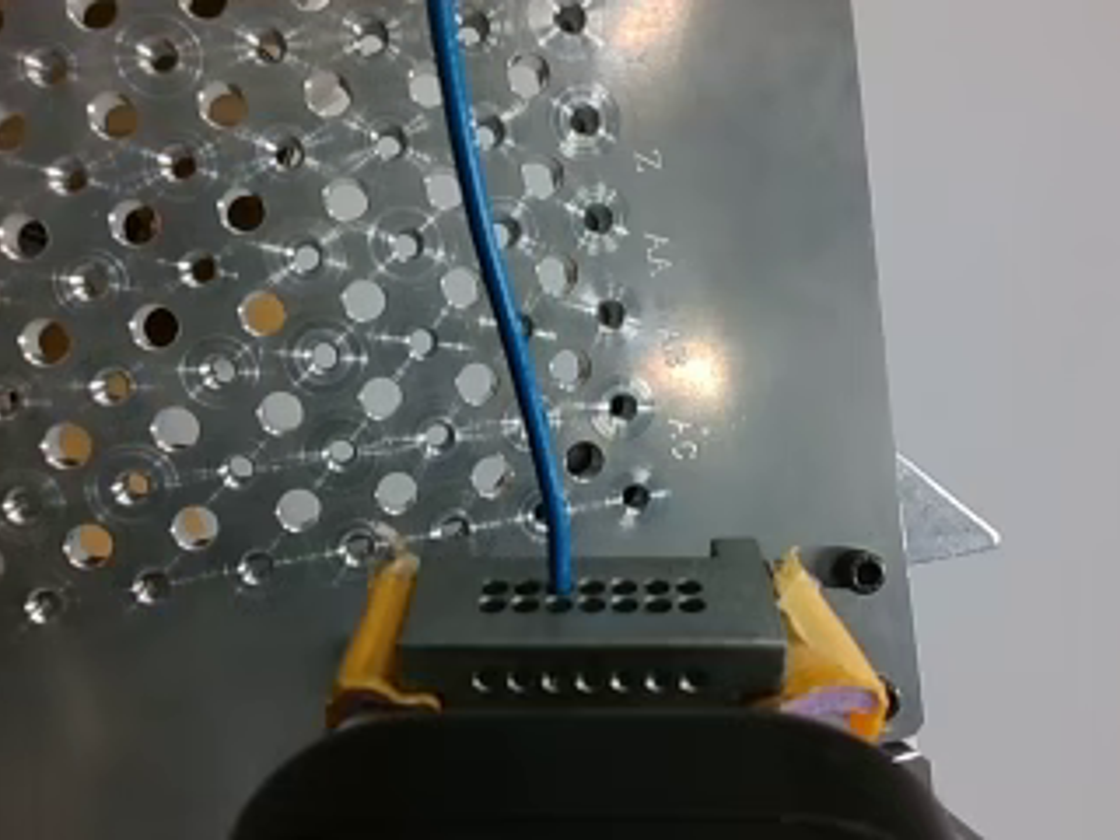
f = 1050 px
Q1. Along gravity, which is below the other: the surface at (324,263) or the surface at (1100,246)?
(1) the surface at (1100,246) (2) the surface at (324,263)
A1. (1)

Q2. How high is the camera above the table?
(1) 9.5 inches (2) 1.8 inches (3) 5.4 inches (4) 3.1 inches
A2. (1)

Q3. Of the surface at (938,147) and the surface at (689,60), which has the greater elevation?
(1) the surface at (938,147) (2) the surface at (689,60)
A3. (2)

